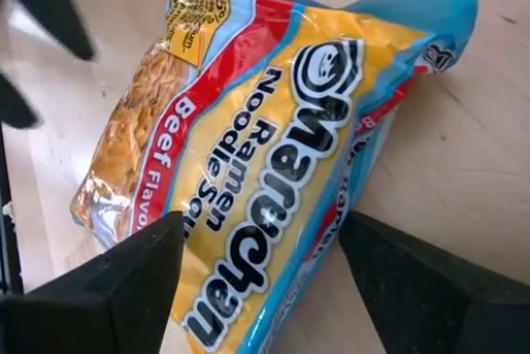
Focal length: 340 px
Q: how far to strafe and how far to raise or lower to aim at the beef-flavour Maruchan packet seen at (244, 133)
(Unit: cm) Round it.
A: 1 cm to the left, 3 cm up
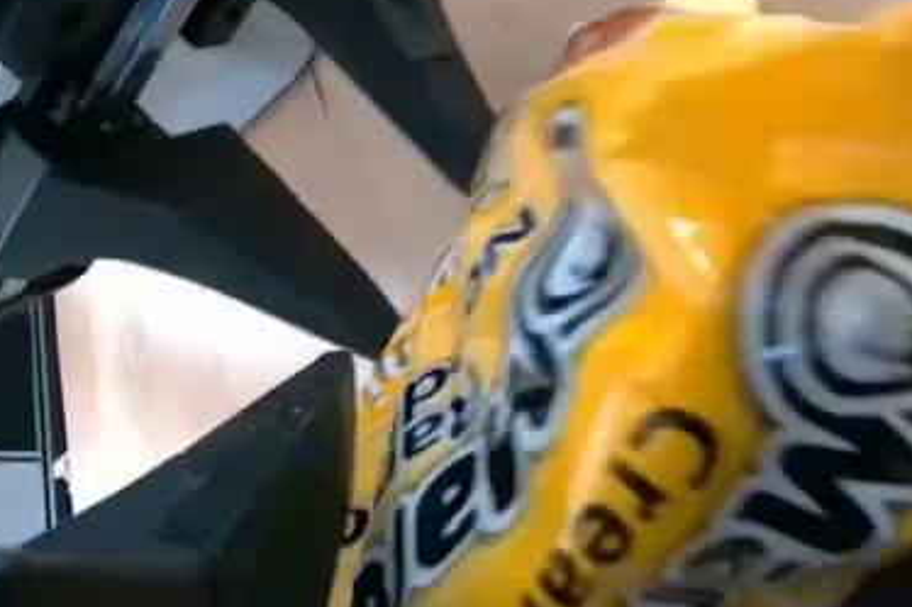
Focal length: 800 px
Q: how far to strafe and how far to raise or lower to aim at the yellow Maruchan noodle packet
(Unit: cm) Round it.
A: 1 cm to the right, 3 cm up
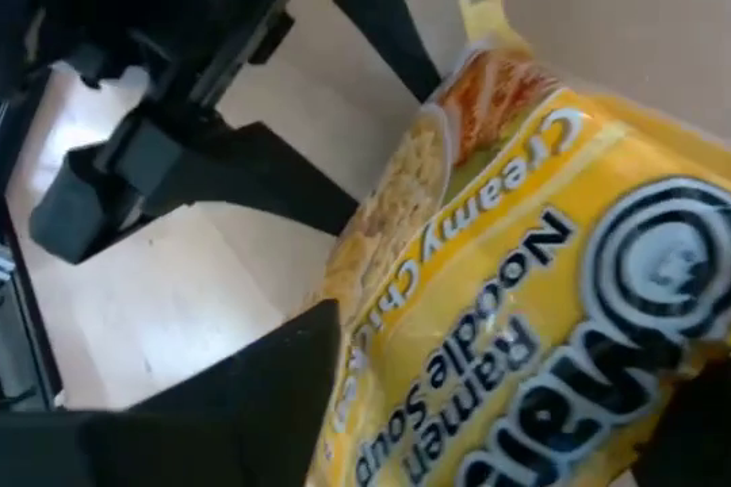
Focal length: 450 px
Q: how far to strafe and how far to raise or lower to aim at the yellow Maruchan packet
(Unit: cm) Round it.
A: 1 cm to the right, 3 cm up
